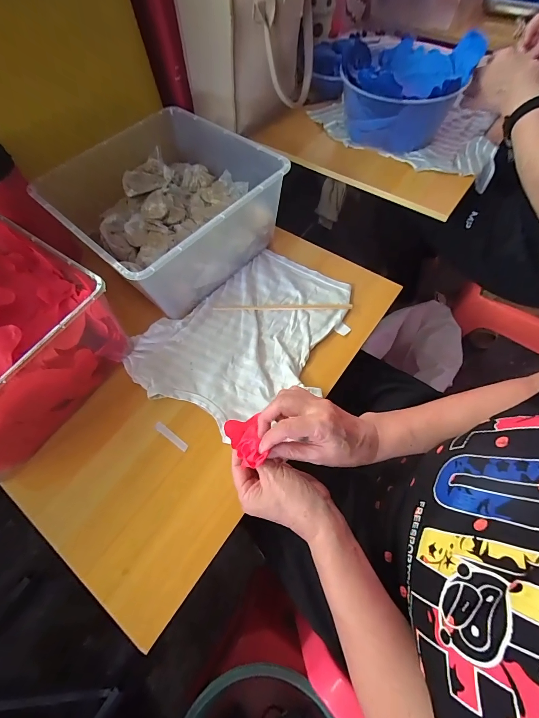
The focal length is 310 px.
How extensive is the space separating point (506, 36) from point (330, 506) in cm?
148.9

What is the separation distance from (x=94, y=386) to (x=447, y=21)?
1.697m

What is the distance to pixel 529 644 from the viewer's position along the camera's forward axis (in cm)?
15.1

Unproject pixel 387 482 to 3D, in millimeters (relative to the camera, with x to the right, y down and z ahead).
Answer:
(146, 154, 387)

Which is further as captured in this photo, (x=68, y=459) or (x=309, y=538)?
(x=68, y=459)

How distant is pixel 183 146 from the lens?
1.901 ft

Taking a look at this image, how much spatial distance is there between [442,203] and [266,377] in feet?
1.452

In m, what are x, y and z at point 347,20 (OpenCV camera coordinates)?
(0.249, -1.077, 0.991)

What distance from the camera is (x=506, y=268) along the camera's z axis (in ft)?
1.987

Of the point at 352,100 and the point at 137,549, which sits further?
the point at 352,100

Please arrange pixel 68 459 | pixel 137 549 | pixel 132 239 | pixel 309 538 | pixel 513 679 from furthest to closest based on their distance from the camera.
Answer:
pixel 132 239 > pixel 68 459 > pixel 137 549 > pixel 309 538 > pixel 513 679

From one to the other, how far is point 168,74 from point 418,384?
77.7 centimetres

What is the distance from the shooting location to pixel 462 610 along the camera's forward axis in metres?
0.191

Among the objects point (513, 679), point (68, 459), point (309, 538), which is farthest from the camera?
point (68, 459)

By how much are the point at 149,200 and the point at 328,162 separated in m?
0.359

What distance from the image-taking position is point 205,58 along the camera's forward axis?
59.3 centimetres

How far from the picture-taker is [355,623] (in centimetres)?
26.8

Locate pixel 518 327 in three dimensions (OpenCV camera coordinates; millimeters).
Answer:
(566, -71, 708)

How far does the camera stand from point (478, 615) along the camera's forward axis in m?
0.180

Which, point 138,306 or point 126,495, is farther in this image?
point 138,306

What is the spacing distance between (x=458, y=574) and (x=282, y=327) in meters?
0.365

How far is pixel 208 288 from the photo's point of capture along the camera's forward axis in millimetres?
520

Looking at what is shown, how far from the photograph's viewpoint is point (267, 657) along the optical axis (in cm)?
47.4
